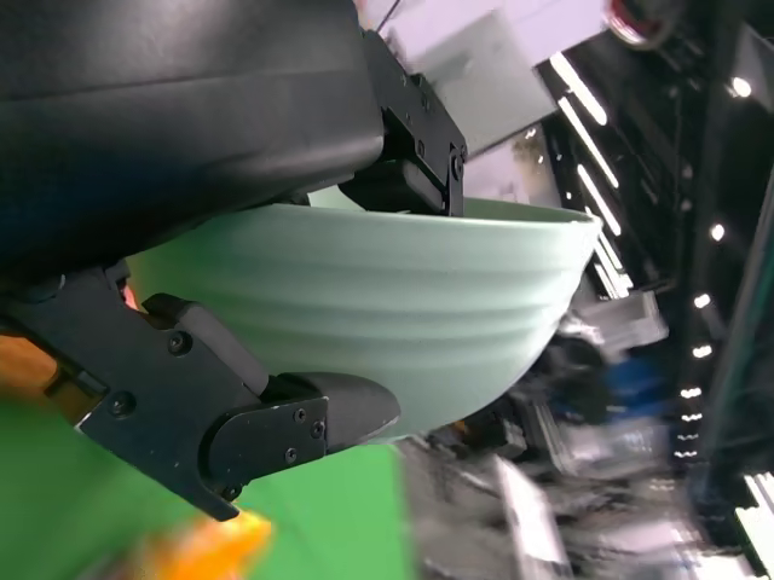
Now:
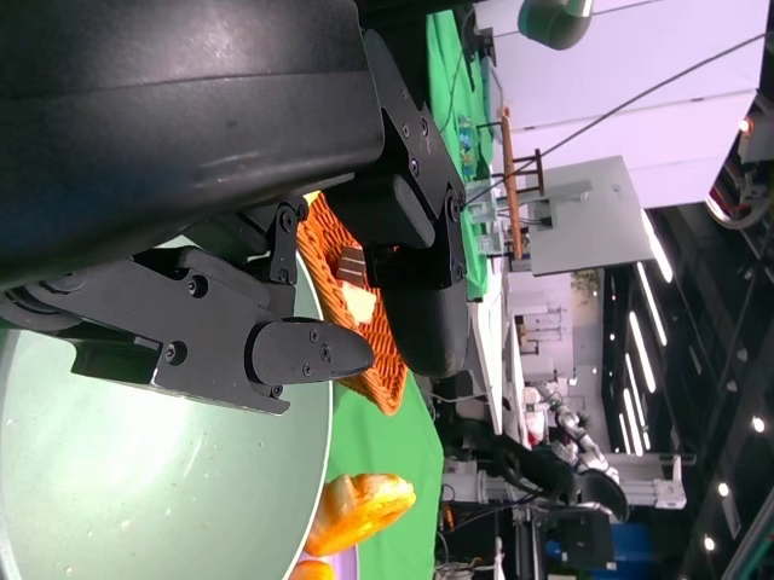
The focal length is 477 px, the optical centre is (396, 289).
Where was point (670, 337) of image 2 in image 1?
[620, 178]
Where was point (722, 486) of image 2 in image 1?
[698, 299]
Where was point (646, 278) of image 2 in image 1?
[583, 128]
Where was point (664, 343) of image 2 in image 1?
[616, 185]
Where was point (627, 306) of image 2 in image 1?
[573, 161]
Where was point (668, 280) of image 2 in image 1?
[602, 123]
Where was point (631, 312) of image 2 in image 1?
[579, 165]
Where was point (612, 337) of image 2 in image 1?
[569, 195]
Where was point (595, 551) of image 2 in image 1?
[600, 401]
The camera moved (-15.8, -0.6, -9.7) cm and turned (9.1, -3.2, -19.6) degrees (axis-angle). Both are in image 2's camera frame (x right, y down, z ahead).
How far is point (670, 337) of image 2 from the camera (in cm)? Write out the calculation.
Match in image 1: (620, 178)
Lens distortion: small
With the camera's turn undone = (620, 178) rotated by (-9.1, 3.2, 19.6) degrees = (662, 339)
Shift in x = 662 − 670 = -8 px, too small to triangulate
Depth by eye ≈ 533.0 cm
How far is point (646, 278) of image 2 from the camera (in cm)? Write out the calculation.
Match in image 1: (583, 128)
Lens distortion: small
With the camera's turn undone = (583, 128) rotated by (-9.1, 3.2, 19.6) degrees = (639, 279)
Shift in x = 639 − 646 = -7 px, too small to triangulate
Depth by eye ≈ 544.6 cm
